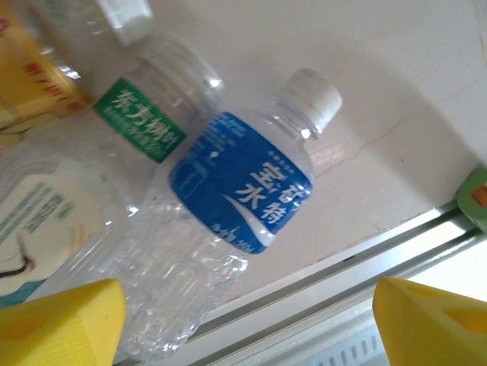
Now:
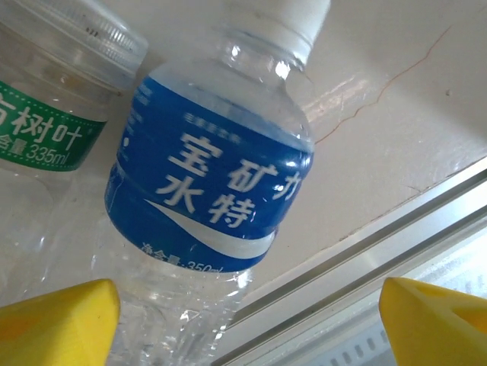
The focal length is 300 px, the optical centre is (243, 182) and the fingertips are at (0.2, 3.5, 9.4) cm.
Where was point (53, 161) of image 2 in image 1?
[157, 154]
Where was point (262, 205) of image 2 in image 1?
[287, 213]
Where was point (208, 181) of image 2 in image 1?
[270, 193]
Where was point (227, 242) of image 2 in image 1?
[263, 231]
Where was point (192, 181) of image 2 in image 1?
[261, 190]
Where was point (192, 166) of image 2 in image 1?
[263, 182]
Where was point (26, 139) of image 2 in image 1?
[149, 137]
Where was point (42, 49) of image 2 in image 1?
[174, 85]
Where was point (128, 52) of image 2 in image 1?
[215, 96]
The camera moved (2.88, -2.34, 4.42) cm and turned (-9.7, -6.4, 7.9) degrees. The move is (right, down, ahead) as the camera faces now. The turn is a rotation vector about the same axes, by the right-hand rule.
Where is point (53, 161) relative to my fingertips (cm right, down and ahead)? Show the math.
Same point in image 1: (157, 154)
Lens distortion: small
With the camera's turn undone = (157, 154) rotated by (9.7, 6.4, -7.9) degrees = (184, 113)
Parallax in x = 184 - 53 = 131 px
Pixels from centre = 184 - 243 = -59 px
Depth = (focal length * move right - pixels from centre * move ahead) / parallax = (300 * 2.88 - (-59) * 4.42) / 131 = (864 - (-260.78)) / 131 = 1124.78 / 131 = 8.6 cm
Right of the camera = (x - centre x) * depth / focal length = (53 - 243) * 8.6 / 300 = -5.4 cm
Down from the camera = (y - centre y) * depth / focal length = (161 - 182) * 8.6 / 300 = -0.6 cm
Offset = (right, down, depth) - fingertips = (-5.4, -0.6, 8.6) - (0.2, 3.5, 9.4) = (-5.6, -4.1, -0.8) cm
If I closed now, would that point be between the fingertips? no
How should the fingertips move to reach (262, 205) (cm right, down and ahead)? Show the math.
Same point in image 1: (287, 213)
Lens distortion: small
With the camera's turn undone = (287, 213) rotated by (9.7, 6.4, -7.9) degrees = (322, 153)
Parallax in x = 322 - 262 = 60 px
Pixels from centre = 322 - 243 = 79 px
Depth = (focal length * move right - pixels from centre * move ahead) / parallax = (300 * 2.88 - 79 * 4.42) / 60 = (864 - 349.18) / 60 = 514.82 / 60 = 8.6 cm
Right of the camera = (x - centre x) * depth / focal length = (262 - 243) * 8.6 / 300 = 0.5 cm
Down from the camera = (y - centre y) * depth / focal length = (205 - 182) * 8.6 / 300 = 0.7 cm
Offset = (right, down, depth) - fingertips = (0.5, 0.7, 8.6) - (0.2, 3.5, 9.4) = (0.3, -2.8, -0.8) cm
If I closed now, would that point be between the fingertips? no
